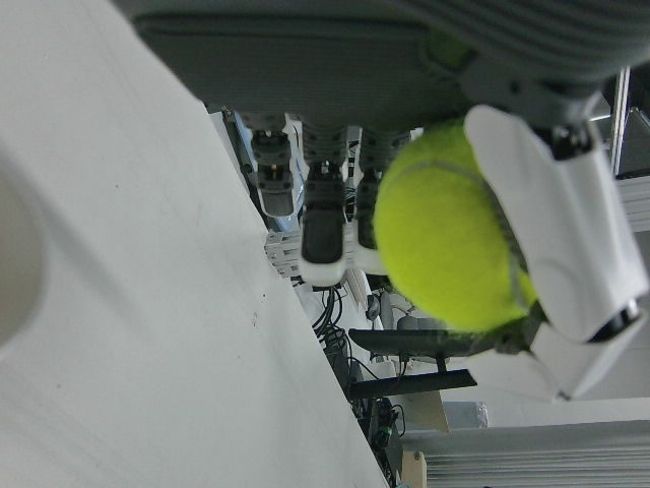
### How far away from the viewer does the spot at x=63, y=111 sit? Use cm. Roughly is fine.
35

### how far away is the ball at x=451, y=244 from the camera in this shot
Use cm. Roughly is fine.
11

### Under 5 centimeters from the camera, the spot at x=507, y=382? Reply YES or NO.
NO

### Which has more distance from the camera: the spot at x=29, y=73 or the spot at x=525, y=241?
spot at x=29, y=73

